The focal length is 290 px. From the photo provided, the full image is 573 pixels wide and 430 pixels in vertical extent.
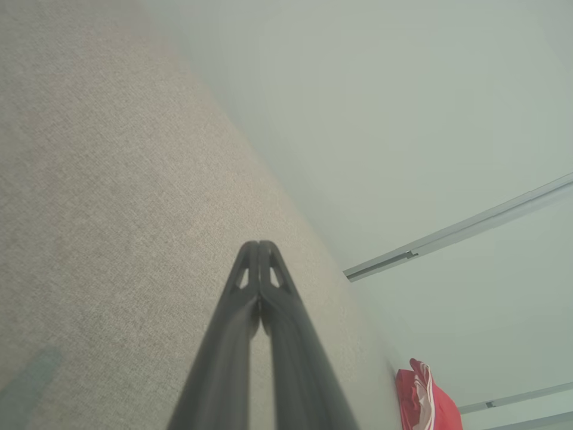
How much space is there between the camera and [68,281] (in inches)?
5.90

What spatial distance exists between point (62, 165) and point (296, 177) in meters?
0.655

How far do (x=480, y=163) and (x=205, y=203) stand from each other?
27.65 inches

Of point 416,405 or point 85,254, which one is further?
point 416,405

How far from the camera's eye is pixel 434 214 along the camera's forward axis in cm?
82.0

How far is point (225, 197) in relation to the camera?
1.020 ft

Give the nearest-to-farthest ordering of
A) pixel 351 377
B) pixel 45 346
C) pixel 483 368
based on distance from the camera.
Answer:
1. pixel 45 346
2. pixel 351 377
3. pixel 483 368

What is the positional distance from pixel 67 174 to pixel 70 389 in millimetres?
121

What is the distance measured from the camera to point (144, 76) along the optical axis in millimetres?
289

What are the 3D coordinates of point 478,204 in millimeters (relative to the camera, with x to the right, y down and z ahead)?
(490, -27, 783)

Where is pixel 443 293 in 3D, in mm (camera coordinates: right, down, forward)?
(503, 253, 990)

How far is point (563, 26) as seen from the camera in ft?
1.777

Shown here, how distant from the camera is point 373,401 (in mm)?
414

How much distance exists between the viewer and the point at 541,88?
24.05 inches

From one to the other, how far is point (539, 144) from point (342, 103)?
17.48 inches

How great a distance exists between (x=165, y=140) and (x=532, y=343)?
1334 mm

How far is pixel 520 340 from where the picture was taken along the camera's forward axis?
1.052m

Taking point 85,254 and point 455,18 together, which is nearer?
point 85,254

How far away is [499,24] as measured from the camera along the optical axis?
55.3 cm

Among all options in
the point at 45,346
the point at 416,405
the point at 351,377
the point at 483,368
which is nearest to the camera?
the point at 45,346

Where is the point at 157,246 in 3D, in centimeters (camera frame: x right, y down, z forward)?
(-9.3, 2.3, 20.5)

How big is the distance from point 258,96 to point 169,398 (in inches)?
25.29

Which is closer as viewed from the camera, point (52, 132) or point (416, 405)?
point (52, 132)
